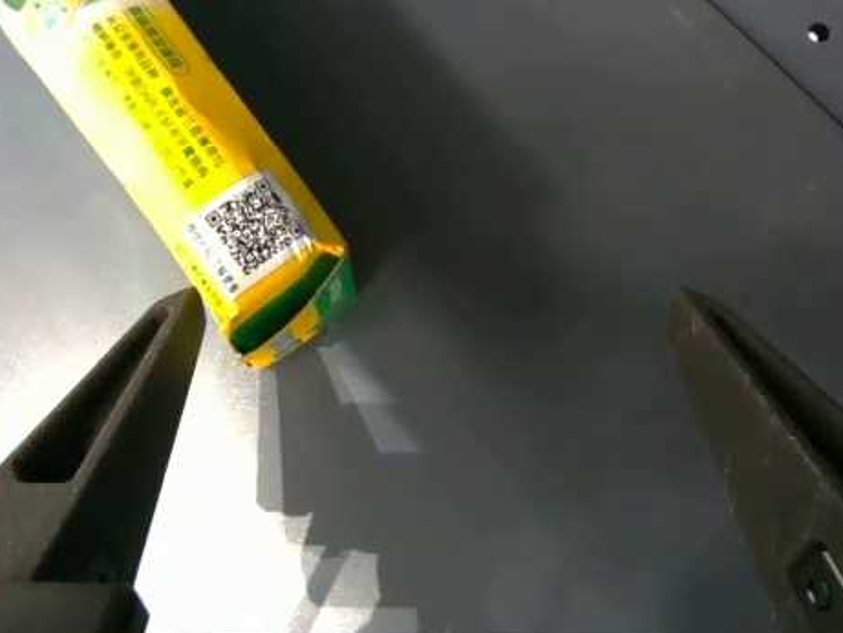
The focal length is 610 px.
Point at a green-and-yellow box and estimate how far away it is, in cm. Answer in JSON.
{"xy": [196, 174], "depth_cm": 12.8}
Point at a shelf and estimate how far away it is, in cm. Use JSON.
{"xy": [534, 220], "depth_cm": 17.2}
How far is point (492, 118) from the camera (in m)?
0.178
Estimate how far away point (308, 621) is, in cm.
15.2
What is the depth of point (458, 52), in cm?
18.1
